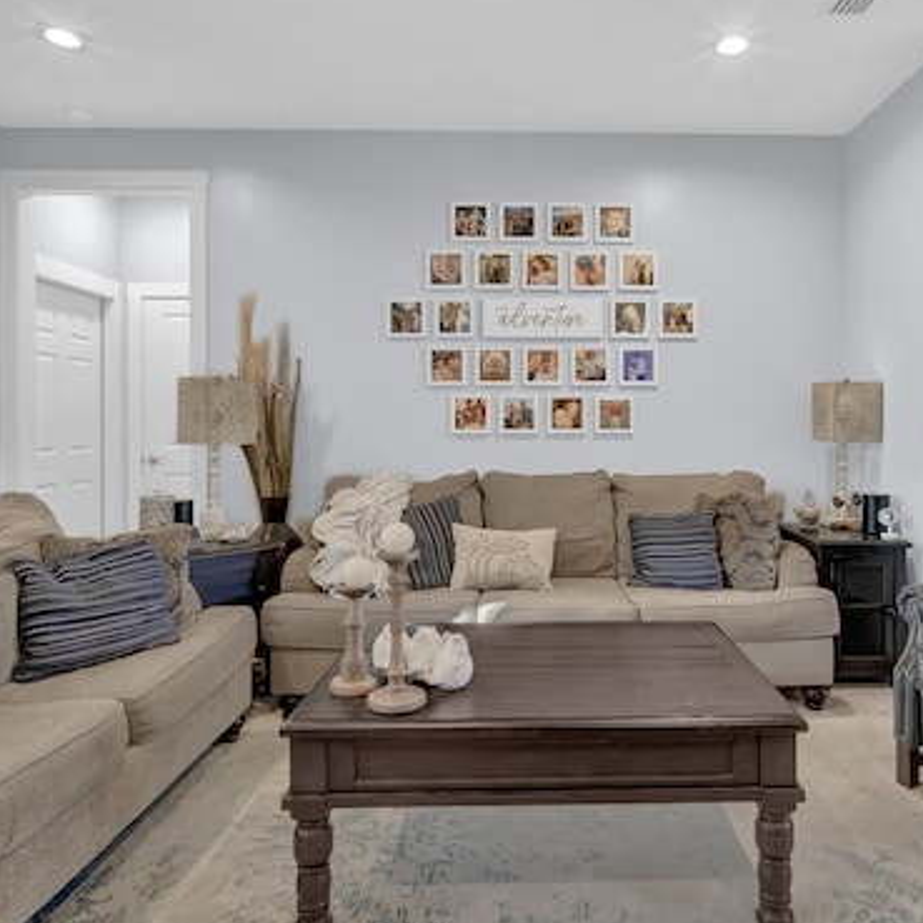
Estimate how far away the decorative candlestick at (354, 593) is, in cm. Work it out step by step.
Opposite edges: (356, 554), (352, 698)
True size ≈ 36.9 cm
Apparent size = √((356 - 352)² + (698 - 554)²) = 144 px
Focal length ≈ 800 px
Distance = focal length × true size / apparent size = 800 × 36.9 / 144 = 205.0 cm
